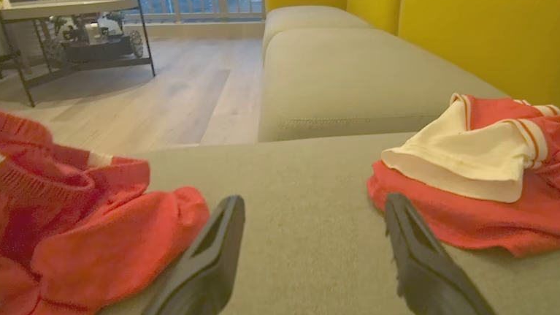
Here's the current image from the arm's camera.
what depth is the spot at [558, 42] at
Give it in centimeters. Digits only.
66.5

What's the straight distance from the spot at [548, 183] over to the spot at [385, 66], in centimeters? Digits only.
64.9

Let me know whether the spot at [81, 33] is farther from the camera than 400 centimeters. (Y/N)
N

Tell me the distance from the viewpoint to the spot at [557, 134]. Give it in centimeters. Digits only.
29.7

